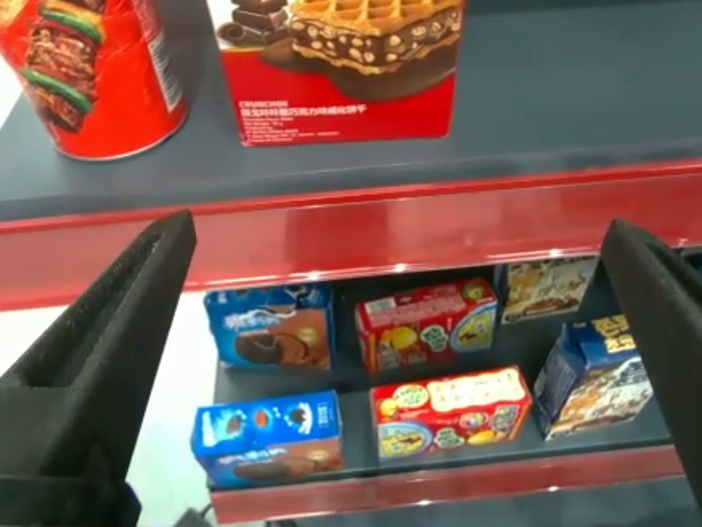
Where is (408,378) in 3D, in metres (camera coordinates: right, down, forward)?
(0.066, 0.129, 0.592)

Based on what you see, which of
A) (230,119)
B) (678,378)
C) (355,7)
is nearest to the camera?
(678,378)

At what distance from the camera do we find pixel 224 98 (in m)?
0.266

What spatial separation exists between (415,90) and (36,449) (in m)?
0.190

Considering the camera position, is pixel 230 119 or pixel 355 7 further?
pixel 230 119

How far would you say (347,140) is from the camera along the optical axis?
0.777 feet

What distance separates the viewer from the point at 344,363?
1.978 ft

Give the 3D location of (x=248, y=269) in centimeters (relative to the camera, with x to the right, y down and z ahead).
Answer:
(-4.5, 0.2, 23.3)

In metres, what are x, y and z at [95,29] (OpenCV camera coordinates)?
(-0.098, -0.090, 0.202)

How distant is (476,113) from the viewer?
25.0cm

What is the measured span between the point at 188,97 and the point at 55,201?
0.084m

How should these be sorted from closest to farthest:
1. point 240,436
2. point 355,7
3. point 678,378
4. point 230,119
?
point 678,378 < point 355,7 < point 230,119 < point 240,436

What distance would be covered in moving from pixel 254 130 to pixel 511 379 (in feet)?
1.203

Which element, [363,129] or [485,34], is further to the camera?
[485,34]

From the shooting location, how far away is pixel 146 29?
21.7cm

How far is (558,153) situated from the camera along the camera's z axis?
0.749 ft

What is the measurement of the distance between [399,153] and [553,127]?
74 mm

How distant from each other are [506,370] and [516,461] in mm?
98

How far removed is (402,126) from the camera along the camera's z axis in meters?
0.232

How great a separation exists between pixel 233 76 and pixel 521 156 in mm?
126

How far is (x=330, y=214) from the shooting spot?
0.222 metres

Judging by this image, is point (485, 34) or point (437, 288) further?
point (437, 288)

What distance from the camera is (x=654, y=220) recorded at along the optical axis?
232mm
